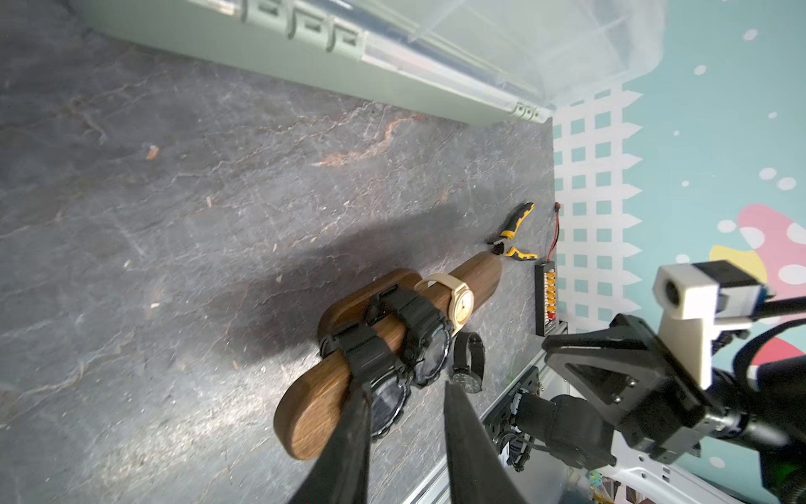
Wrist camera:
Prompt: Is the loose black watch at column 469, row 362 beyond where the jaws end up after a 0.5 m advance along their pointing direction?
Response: no

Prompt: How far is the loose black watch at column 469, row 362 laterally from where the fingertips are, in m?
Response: Just about 0.09 m to the right.

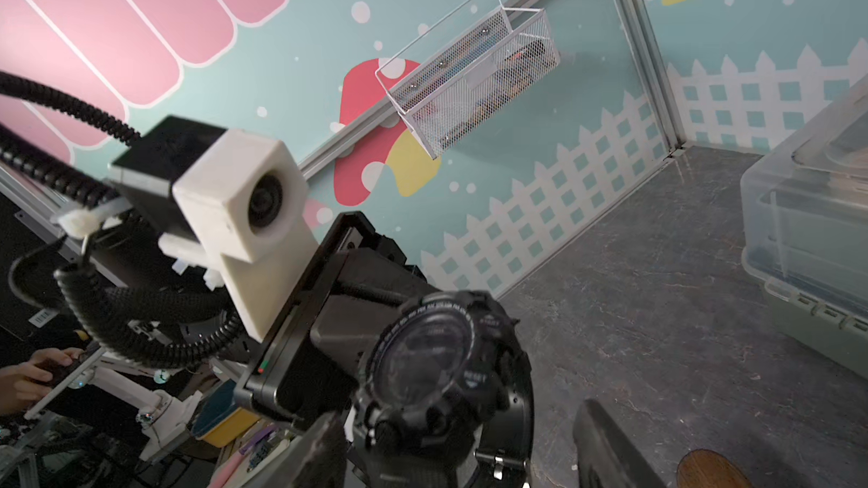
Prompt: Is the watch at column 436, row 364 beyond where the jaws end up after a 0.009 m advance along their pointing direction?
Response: yes

